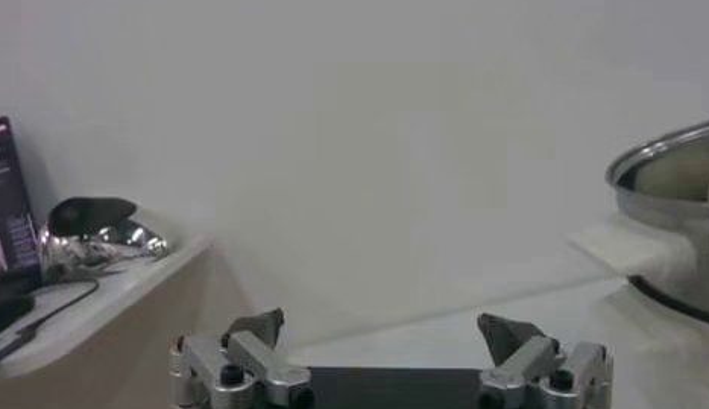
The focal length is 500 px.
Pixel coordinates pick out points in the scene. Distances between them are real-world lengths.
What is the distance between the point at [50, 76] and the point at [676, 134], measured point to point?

approximately 816 millimeters

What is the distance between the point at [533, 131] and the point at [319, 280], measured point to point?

approximately 373 millimeters

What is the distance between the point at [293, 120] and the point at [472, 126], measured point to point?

approximately 250 millimeters

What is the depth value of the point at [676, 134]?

approximately 434 millimeters

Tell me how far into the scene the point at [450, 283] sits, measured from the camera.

approximately 729 millimeters

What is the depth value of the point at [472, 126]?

approximately 675 millimeters

